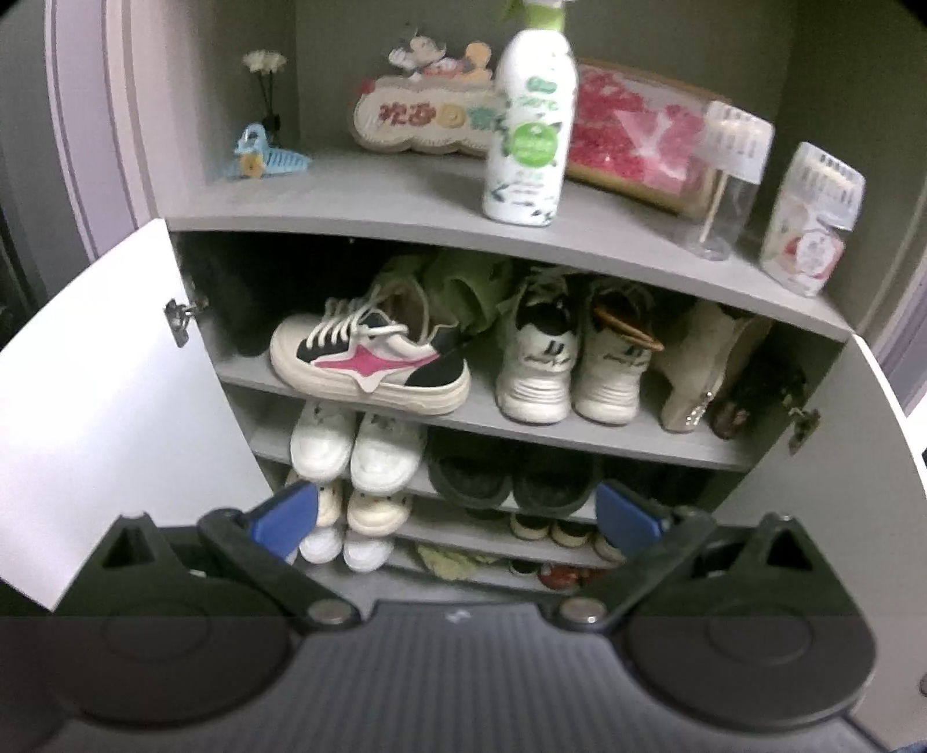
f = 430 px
Query: If you stood in front of the camera looking at it, would the beige boot be on your right?
Result: No
Query: If the pink-and-black sneaker and the beige boot swapped places, which one would move leftward in the picture, the beige boot or the pink-and-black sneaker?
Result: The beige boot
